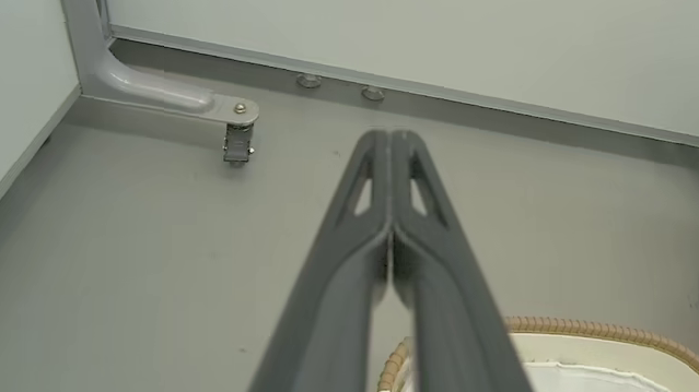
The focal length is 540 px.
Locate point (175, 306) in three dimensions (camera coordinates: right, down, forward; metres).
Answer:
(-0.187, 0.119, 0.590)

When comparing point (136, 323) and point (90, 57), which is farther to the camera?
point (90, 57)

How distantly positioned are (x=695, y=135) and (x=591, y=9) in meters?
0.306

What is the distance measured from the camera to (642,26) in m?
0.686

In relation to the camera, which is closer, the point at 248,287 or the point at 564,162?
the point at 248,287

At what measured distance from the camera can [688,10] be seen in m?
0.662

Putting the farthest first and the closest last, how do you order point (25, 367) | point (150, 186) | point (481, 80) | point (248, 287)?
point (481, 80) > point (150, 186) > point (248, 287) > point (25, 367)

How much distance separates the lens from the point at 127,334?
0.561 meters

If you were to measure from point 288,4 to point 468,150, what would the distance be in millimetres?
356

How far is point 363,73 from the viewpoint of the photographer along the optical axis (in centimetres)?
78.7

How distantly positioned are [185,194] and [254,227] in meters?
0.102

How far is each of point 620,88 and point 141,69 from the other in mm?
743

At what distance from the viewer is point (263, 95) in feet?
2.795

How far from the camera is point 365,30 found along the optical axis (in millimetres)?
732

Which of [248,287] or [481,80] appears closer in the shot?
[248,287]

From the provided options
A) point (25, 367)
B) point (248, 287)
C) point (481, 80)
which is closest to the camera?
point (25, 367)

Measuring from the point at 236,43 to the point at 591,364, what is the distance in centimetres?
61.3

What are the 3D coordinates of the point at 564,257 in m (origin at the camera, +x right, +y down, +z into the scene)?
(0.297, 0.084, 0.717)

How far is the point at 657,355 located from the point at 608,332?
0.051 metres

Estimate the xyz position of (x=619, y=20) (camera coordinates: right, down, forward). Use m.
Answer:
(0.369, -0.240, 0.683)

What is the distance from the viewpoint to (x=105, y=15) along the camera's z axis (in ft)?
2.466

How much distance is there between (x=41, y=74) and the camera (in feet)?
1.886

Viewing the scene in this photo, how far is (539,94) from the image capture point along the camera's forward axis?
0.782 metres
